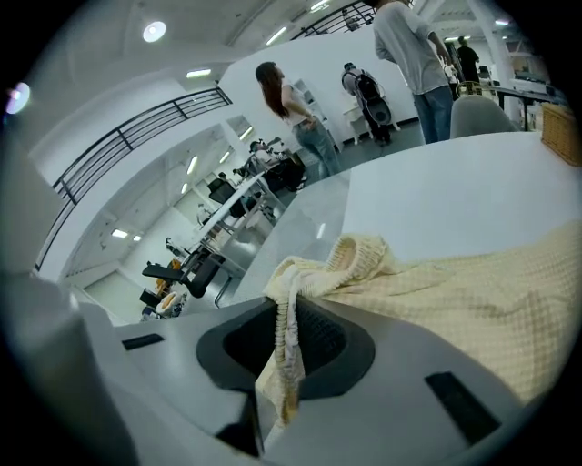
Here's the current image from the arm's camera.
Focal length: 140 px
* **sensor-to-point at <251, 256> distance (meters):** 1.96
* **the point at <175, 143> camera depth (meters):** 2.13
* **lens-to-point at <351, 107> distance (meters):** 2.30
